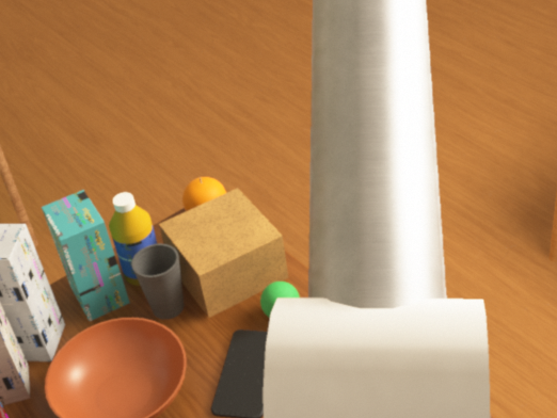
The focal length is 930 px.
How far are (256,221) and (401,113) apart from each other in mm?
803

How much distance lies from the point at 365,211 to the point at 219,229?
2.750 feet

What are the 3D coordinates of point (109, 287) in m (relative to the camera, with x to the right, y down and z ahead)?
(-0.250, 0.116, 1.361)

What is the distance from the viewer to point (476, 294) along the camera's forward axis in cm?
248.0

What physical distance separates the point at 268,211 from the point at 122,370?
1.559m

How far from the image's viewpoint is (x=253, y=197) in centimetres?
288.4

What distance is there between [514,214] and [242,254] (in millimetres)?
1558

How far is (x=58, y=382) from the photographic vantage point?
1.254m

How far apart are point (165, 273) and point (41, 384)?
23.7cm

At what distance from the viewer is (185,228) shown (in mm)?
1379

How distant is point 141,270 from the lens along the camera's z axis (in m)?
1.344

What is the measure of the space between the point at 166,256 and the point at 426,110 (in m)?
0.804

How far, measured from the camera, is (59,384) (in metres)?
1.254

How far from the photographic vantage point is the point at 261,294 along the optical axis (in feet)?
4.345

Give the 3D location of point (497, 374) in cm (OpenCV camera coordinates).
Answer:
(53.6, 40.6, 227.6)

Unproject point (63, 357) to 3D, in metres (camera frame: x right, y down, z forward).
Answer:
(-0.298, 0.206, 1.275)

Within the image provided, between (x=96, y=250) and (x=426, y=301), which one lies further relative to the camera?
(x=96, y=250)

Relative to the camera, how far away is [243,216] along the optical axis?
138.4 cm

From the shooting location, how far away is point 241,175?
2975mm
